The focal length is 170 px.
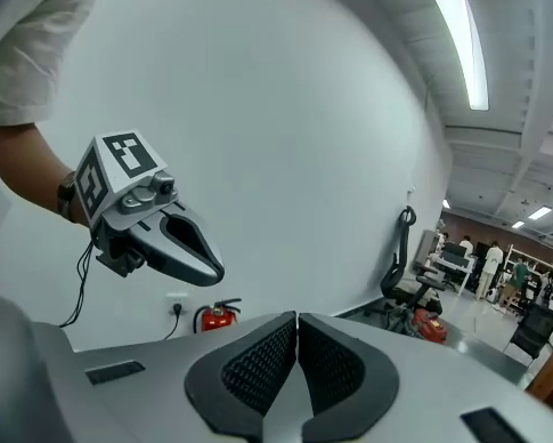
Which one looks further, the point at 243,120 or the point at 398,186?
the point at 398,186

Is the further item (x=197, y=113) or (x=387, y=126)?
(x=387, y=126)

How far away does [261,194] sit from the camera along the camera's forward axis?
28.50 inches

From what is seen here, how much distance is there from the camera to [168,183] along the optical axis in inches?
7.75

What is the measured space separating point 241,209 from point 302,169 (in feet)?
1.109

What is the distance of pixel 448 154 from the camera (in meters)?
1.967

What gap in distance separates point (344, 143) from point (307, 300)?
1.001 metres

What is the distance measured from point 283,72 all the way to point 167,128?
50.9cm

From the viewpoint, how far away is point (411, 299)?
1.073 m

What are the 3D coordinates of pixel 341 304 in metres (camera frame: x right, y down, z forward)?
(0.544, 0.709, 1.309)

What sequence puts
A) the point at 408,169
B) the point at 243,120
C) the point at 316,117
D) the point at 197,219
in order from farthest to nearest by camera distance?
the point at 408,169 > the point at 316,117 > the point at 243,120 > the point at 197,219

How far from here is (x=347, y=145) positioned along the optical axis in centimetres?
86.7

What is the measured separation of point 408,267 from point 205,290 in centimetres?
262.2

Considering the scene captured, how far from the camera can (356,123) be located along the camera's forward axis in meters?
0.856

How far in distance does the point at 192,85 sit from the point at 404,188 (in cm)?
169.9

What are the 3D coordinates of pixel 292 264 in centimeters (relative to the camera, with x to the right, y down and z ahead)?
(8.4, 23.2, 91.2)

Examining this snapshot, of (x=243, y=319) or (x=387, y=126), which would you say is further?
(x=387, y=126)

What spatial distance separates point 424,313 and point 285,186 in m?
1.319

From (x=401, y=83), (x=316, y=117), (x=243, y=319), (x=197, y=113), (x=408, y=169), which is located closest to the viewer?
(x=197, y=113)

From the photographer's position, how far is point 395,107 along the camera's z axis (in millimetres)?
986

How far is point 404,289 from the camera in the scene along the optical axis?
45.57 inches

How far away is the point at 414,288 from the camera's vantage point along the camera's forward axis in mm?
1128

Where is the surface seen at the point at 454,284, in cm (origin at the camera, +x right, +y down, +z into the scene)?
(496.9, 177.8, 318.7)
